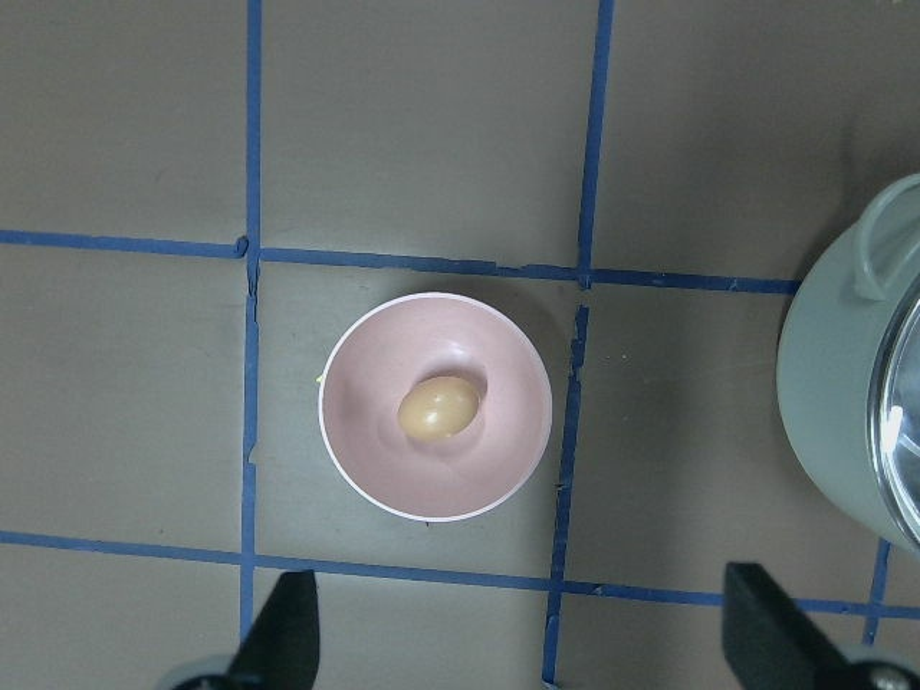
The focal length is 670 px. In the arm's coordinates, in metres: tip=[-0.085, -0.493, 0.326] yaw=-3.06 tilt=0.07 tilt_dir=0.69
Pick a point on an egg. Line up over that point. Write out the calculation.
Egg: at (439, 410)
Going straight down, the gripper lands at: (506, 366)
Gap right in the picture ≈ -0.045 m
Gap up in the picture ≈ -0.027 m
Picture right, in the arm's axes = (cos(yaw), sin(yaw)) = (cos(-3.06), sin(-3.06)) = (-0.997, -0.082)
Picture up, in the arm's axes = (-sin(yaw), cos(yaw)) = (0.082, -0.997)
Move = gap right × picture right + gap up × picture up = -0.045 × (-0.997, -0.082) + (-0.027) × (0.082, -0.997) = (0.043, 0.031) m
Target = tip + move = (-0.085, -0.493) + (0.043, 0.031) = (-0.042, -0.462) m
Distance to move = √(0.043² + 0.031²) = 0.053 m
Lined up already (within 0.02 m)? 0.053 ≥ 0.02, so no
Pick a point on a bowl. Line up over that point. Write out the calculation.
Bowl: at (361, 433)
Going straight down, the gripper lands at: (506, 366)
Gap right in the picture ≈ -0.101 m
Gap up in the picture ≈ -0.046 m
Picture right, in the arm's axes = (cos(yaw), sin(yaw)) = (cos(-3.06), sin(-3.06)) = (-0.997, -0.082)
Picture up, in the arm's axes = (-sin(yaw), cos(yaw)) = (0.082, -0.997)
Move = gap right × picture right + gap up × picture up = -0.101 × (-0.997, -0.082) + (-0.046) × (0.082, -0.997) = (0.097, 0.054) m
Target = tip + move = (-0.085, -0.493) + (0.097, 0.054) = (0.012, -0.439) m
Distance to move = √(0.097² + 0.054²) = 0.111 m
Lined up already (within 0.02 m)? 0.111 ≥ 0.02, so no
